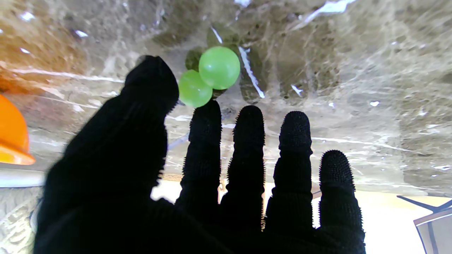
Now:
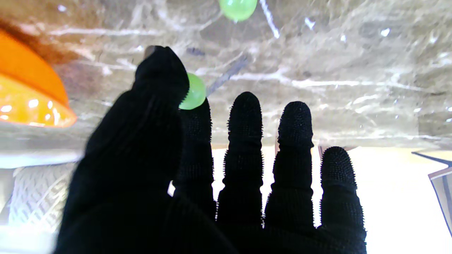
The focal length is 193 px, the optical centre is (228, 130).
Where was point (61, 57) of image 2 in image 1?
[26, 92]
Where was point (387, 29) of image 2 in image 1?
[377, 101]
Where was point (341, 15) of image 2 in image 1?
[330, 86]
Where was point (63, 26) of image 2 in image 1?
[27, 66]
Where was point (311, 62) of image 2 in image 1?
hidden
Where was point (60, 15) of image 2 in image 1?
[23, 56]
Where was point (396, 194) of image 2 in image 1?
[382, 241]
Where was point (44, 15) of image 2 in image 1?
[4, 55]
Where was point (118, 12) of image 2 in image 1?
[89, 61]
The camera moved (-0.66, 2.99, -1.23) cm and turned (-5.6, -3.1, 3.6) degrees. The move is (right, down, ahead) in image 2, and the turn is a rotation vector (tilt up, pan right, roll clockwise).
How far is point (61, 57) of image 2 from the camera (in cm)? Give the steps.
Match in image 1: (26, 92)
Lens distortion: too large to triangulate
Depth by eye ~ 17.2 cm
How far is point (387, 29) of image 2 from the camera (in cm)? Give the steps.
Match in image 1: (377, 101)
Lens distortion: small
With the camera's turn undone = (377, 101) rotated by (5.6, 3.1, -3.6) degrees = (395, 69)
Shift in y = 69 - 29 = 40 px
Pixels from centre = 69 - 130 = -61 px
Depth = (focal length * move down - pixels from centre * move ahead) / shift = (193 * 2.99 - (-61) * (-1.23)) / 40 = (577.07 - 75.03) / 40 = 502.04 / 40 = 12.6 cm
